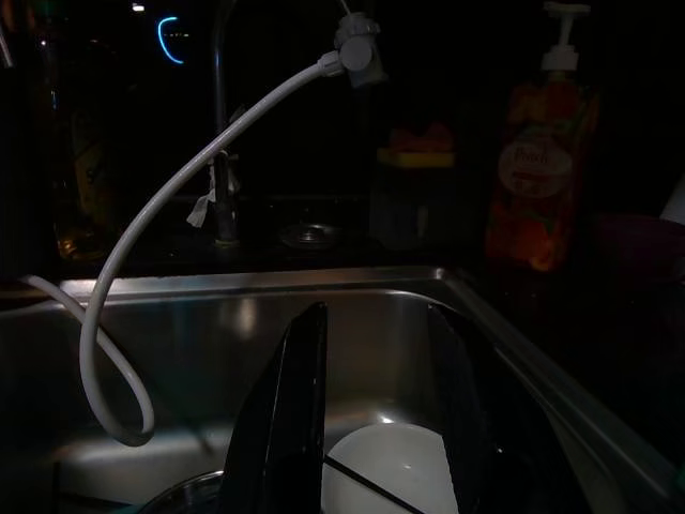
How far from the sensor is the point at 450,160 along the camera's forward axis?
0.51 m

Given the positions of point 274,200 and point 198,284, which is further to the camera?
point 274,200

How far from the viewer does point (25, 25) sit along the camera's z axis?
397 mm

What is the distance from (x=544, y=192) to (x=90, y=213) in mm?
485

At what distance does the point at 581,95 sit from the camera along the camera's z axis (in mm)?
425

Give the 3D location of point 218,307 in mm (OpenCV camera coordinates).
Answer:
(-134, 58, 466)

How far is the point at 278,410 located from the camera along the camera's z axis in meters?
0.07

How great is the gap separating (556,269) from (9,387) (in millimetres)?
581

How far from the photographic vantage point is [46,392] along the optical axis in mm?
440

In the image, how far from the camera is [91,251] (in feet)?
1.54

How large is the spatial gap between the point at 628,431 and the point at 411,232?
310mm

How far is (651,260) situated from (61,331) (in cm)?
59.8

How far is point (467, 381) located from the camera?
81mm

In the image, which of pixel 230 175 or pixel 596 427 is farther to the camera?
pixel 230 175

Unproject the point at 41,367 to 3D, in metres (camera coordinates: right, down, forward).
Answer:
(-0.307, 0.116, 0.434)

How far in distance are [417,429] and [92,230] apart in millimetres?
419

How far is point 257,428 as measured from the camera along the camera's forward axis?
70 millimetres

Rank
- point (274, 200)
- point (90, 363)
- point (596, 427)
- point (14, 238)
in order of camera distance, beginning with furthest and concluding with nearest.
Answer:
point (274, 200) > point (14, 238) > point (90, 363) > point (596, 427)

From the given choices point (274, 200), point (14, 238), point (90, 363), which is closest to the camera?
point (90, 363)

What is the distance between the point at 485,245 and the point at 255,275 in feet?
0.90

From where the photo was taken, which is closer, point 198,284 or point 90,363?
point 90,363

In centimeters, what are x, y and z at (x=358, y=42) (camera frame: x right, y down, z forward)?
(1.3, -17.8, 36.0)

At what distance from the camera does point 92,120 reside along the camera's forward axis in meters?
0.44
